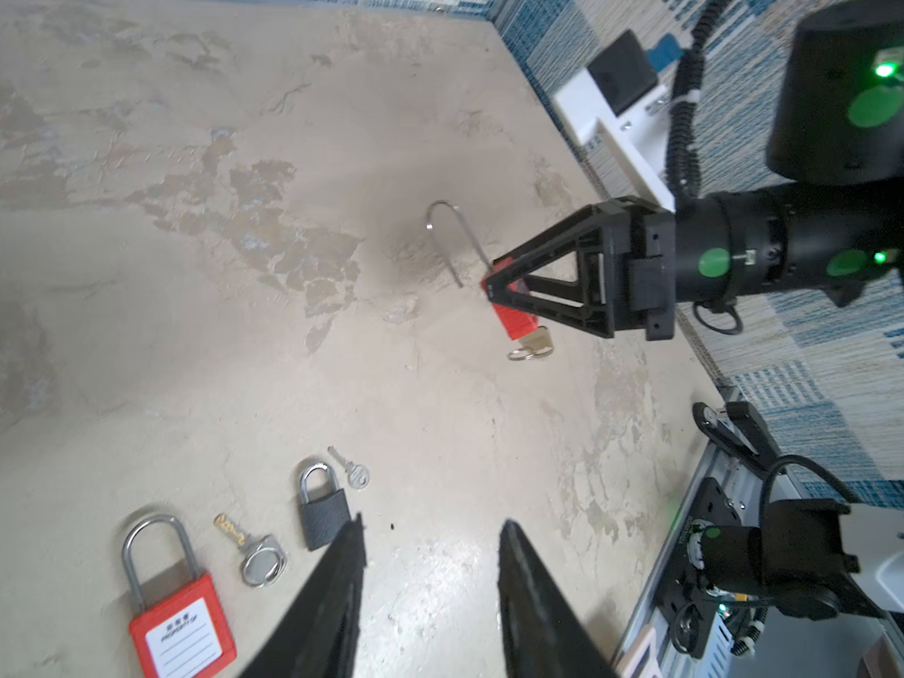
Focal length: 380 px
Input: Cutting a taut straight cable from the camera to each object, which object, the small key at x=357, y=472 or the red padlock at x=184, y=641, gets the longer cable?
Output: The small key
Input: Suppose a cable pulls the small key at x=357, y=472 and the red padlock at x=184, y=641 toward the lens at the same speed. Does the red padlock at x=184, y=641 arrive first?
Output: Yes
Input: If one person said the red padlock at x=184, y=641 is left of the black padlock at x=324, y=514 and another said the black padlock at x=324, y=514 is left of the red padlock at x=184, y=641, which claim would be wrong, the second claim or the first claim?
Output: The second claim
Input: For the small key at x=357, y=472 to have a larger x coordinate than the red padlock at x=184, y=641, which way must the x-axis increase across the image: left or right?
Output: Right
